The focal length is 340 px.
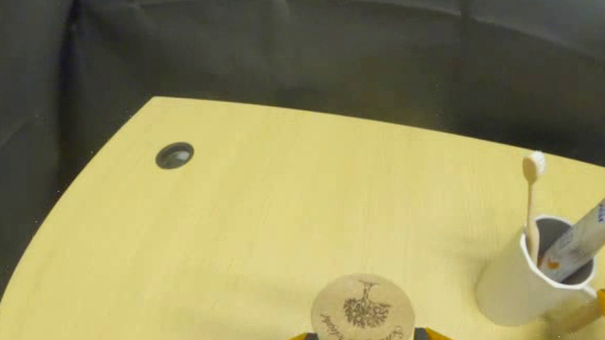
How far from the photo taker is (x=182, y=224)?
0.371 metres

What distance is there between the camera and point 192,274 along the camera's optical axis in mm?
323

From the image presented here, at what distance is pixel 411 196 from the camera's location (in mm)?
391

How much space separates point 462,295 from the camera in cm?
28.5

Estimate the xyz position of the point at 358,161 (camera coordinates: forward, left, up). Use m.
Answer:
(0.438, -0.074, 0.014)

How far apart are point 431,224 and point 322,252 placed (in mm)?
132

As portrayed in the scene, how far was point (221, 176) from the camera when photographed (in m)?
0.423

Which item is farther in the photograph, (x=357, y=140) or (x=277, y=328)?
(x=357, y=140)

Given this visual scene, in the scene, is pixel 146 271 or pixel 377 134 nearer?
pixel 146 271

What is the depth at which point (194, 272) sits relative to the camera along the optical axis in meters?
0.325

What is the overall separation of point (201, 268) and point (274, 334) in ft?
0.363

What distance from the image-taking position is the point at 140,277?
31.9 centimetres

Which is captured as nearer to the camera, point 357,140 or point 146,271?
point 146,271

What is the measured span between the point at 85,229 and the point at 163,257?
0.447 ft

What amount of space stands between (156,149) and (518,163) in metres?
0.542

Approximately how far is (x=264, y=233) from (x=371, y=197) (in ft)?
0.447

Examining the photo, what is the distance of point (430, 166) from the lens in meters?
0.427

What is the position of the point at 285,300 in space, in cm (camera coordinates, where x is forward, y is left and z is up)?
(29.9, 2.0, -14.2)

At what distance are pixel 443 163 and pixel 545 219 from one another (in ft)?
0.710

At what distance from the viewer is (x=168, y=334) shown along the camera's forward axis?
27.3cm

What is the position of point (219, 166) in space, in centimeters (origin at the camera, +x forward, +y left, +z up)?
(43.7, 11.2, 0.6)
